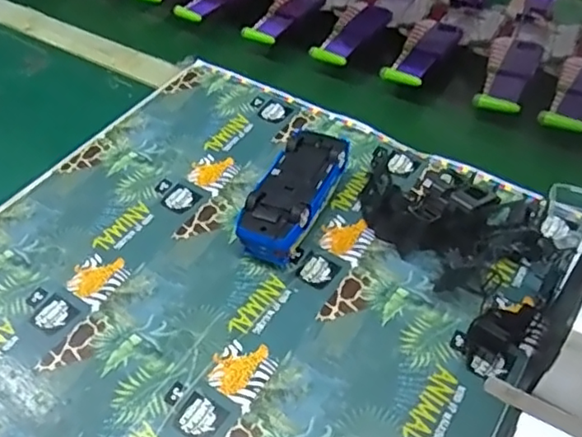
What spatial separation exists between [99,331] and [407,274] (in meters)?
0.24

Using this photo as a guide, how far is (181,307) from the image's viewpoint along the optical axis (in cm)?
45.3

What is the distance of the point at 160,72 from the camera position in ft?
2.19

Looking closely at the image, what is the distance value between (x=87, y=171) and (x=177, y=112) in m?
0.12

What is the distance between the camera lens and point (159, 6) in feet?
2.47

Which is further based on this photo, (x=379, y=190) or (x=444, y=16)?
(x=444, y=16)

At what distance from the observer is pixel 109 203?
526mm

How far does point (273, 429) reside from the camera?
389 millimetres

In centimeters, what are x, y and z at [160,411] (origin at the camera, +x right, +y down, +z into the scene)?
(-8.6, 12.7, 39.6)

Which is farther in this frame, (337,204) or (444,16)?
(444,16)

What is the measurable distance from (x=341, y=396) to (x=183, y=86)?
382mm

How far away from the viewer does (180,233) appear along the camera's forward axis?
19.75 inches

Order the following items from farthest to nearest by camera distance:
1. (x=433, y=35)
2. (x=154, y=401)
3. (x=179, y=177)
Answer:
(x=433, y=35)
(x=179, y=177)
(x=154, y=401)

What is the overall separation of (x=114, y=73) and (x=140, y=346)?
34.2 cm

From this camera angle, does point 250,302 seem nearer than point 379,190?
Yes

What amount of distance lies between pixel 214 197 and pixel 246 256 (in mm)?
74

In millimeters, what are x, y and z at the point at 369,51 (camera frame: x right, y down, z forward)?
(89, -189, 687)

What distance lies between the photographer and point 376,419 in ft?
1.30

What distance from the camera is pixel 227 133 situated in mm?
589

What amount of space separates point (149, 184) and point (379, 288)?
228 millimetres

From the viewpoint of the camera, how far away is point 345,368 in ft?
1.38

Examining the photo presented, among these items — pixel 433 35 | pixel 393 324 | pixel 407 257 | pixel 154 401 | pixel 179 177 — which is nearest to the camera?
pixel 154 401

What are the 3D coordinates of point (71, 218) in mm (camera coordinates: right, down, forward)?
(-190, 0, 514)
